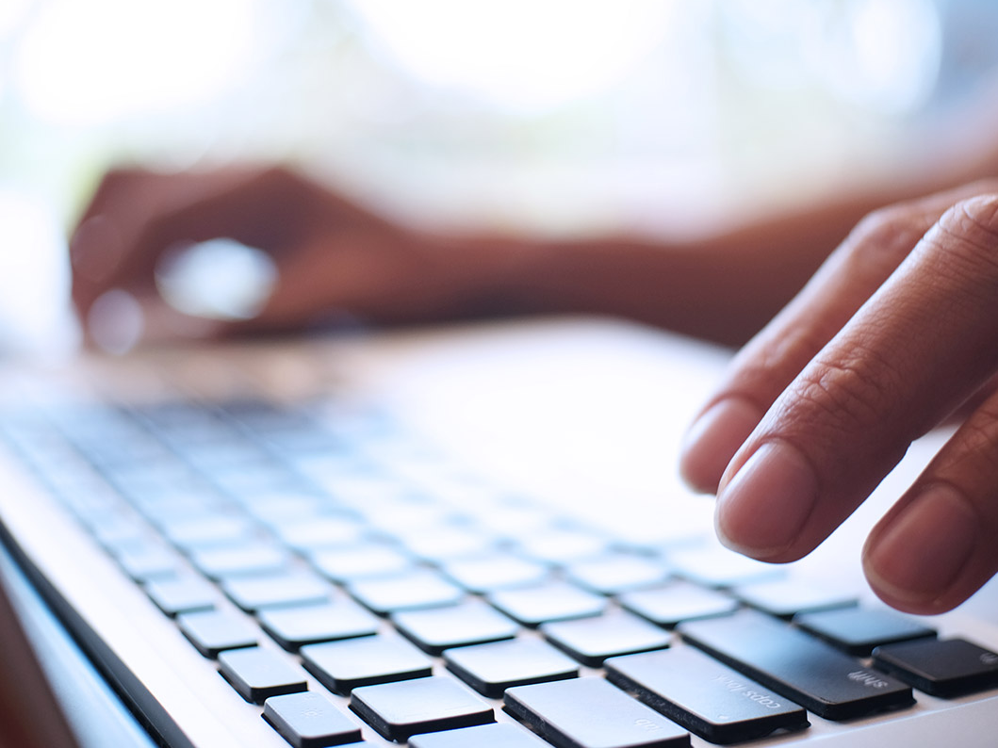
Question: What distance is the black keycap at pixel 797,666 from the camera at? Report lengths in inches. Format: JSON
Answer: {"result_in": 7.3}

Question: the depth at the surface at 943,348? Report lengths in inches. Format: JSON
Answer: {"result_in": 7.8}

Question: What's the camera depth reading for the surface at 986,310? Report lengths in inches. Format: JSON
Answer: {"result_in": 7.9}

